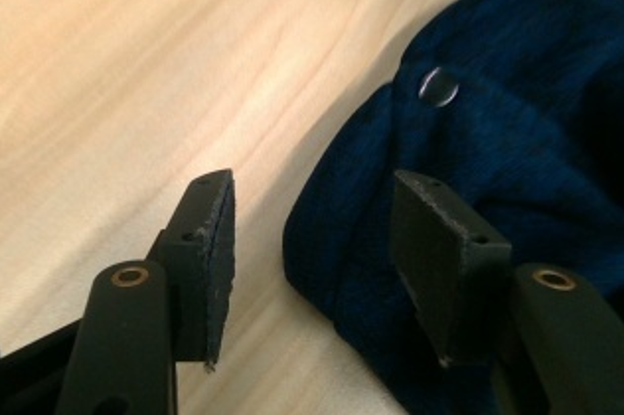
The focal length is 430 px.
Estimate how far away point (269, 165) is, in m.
0.157
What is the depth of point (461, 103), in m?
0.132
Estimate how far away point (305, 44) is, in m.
0.174
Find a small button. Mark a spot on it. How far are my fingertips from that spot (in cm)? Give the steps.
Where the fingertips would meet: pixel (313, 206), depth ≈ 11.4 cm
Small button: pixel (439, 87), depth ≈ 13.8 cm
Ahead = object depth − fingertip depth = 13.8 − 11.4 = 2.4 cm
Right of the fingertips ≈ 4.3 cm
Down from the fingertips ≈ -3.7 cm
Distance = √(ahead² + right² + down²) = √(2.4² + 4.3² + (-3.7)²) = 6.2 cm
